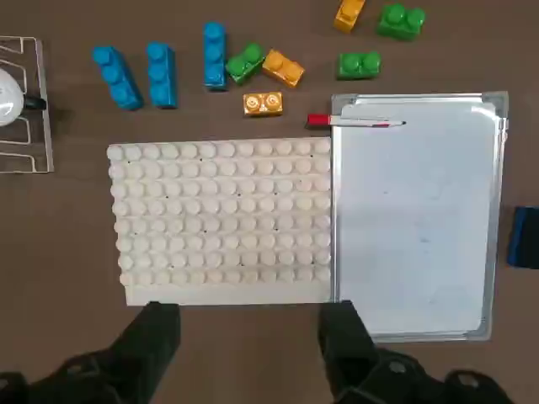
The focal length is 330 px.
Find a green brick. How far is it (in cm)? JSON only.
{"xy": [399, 23], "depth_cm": 50.1}
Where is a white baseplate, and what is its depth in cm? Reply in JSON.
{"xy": [223, 222], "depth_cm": 56.2}
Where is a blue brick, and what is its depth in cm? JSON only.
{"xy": [214, 31], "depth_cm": 49.9}
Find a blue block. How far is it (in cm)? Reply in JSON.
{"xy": [116, 75], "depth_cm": 51.2}
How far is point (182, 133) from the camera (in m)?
0.575
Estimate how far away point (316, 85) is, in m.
0.559
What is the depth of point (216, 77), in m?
0.509
